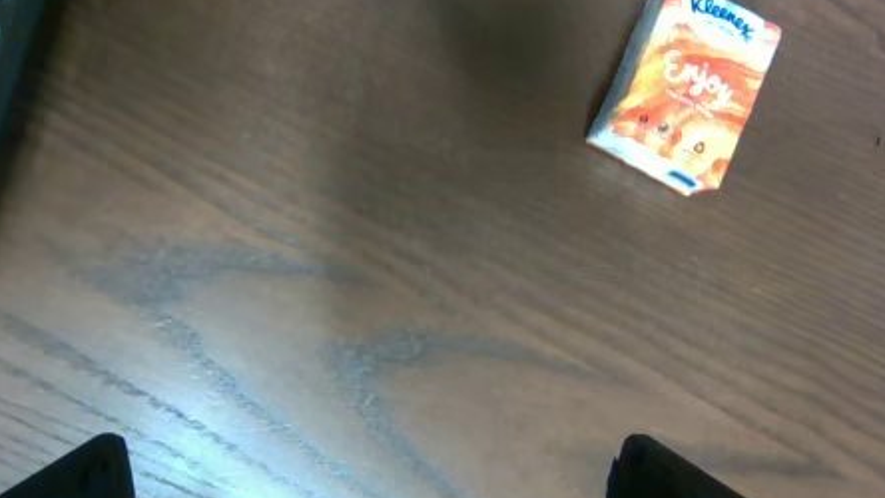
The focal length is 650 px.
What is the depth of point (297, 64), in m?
0.271
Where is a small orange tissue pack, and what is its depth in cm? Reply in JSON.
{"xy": [674, 112], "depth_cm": 24.8}
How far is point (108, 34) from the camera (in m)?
0.266
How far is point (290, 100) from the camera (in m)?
0.269
